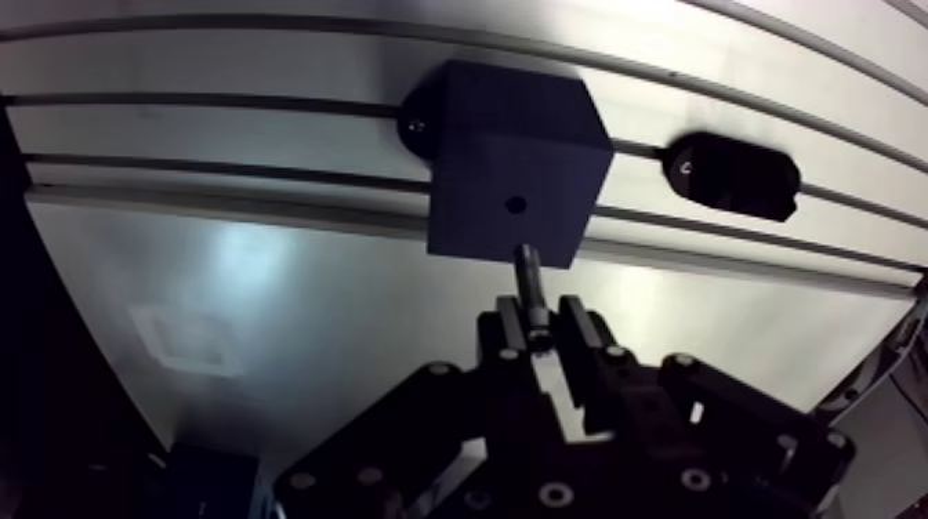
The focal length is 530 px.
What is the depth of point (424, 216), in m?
0.34
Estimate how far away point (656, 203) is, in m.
0.32
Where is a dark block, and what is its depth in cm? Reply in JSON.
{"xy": [524, 159], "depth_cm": 22.3}
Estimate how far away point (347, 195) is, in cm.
32.6
